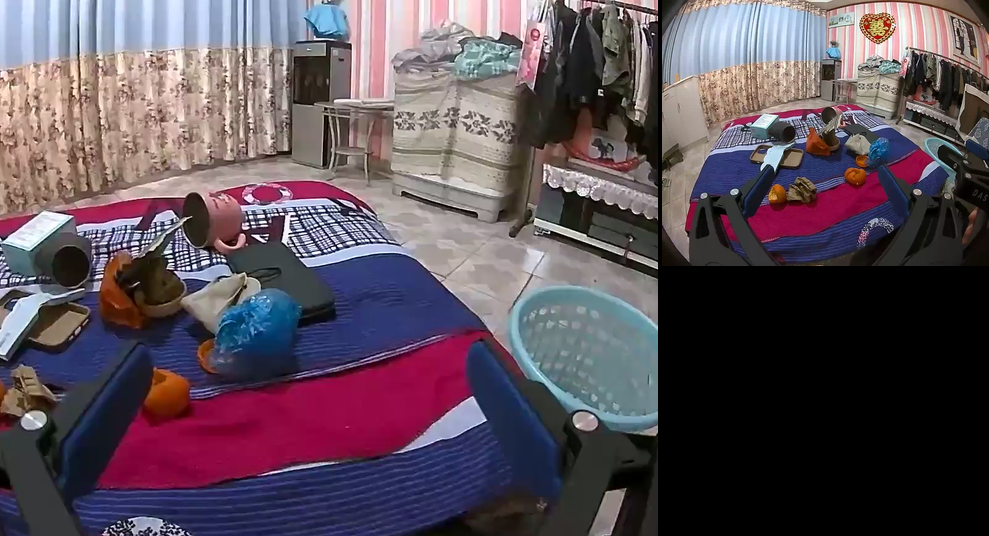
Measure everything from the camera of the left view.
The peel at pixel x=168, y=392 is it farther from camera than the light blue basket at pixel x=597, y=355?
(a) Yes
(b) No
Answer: (b)
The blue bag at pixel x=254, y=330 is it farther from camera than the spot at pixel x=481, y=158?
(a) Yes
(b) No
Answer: (b)
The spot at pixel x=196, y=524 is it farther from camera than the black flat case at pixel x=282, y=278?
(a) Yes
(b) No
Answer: (b)
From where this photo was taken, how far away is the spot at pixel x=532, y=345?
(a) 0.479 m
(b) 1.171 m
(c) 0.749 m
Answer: (a)
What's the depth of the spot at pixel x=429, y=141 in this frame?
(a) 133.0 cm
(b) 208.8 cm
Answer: (b)
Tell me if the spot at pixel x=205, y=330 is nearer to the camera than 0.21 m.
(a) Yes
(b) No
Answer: (b)
